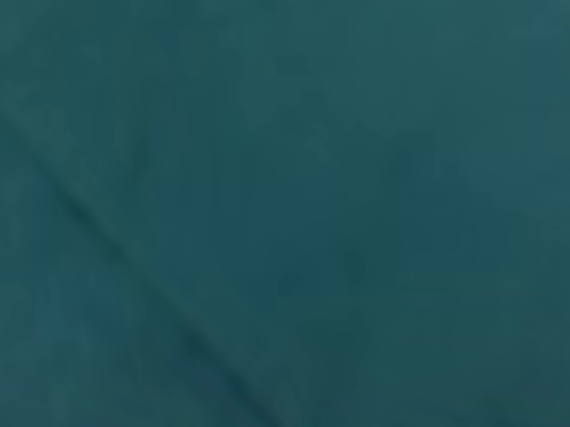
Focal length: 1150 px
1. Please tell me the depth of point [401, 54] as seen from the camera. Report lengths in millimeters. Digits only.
208
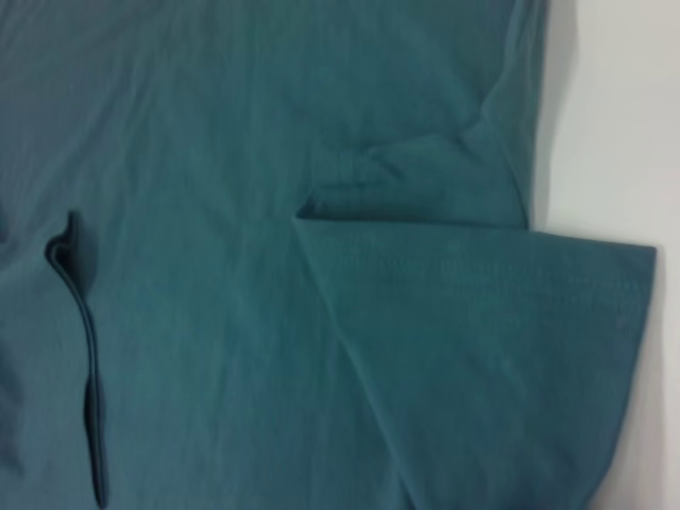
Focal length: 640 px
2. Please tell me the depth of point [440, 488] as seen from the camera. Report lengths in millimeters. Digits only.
209
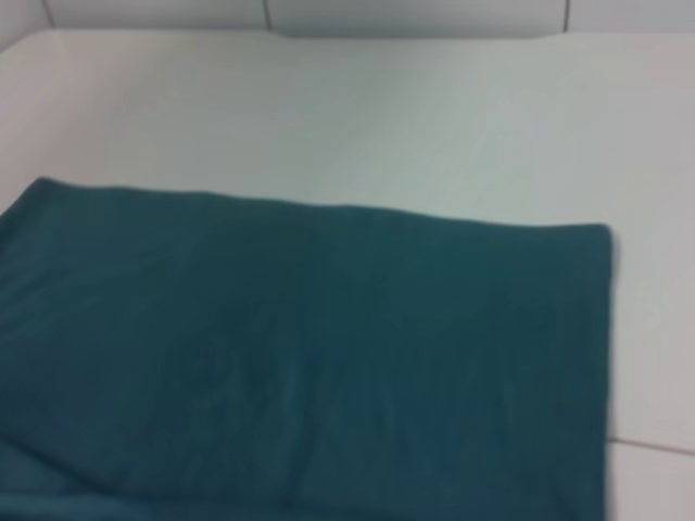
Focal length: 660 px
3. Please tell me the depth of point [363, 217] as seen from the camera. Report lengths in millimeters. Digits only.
554
